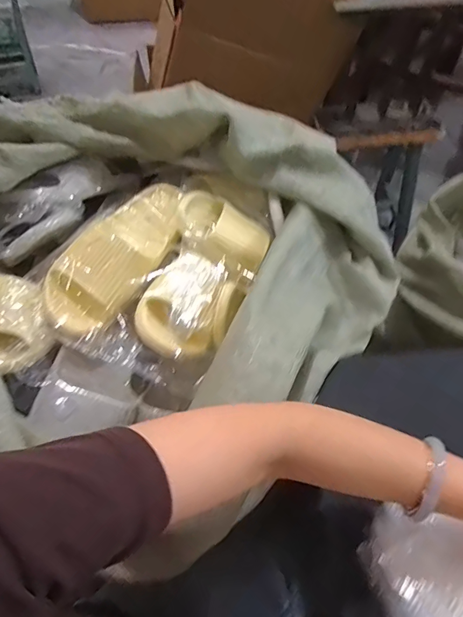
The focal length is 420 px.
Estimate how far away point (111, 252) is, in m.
0.49
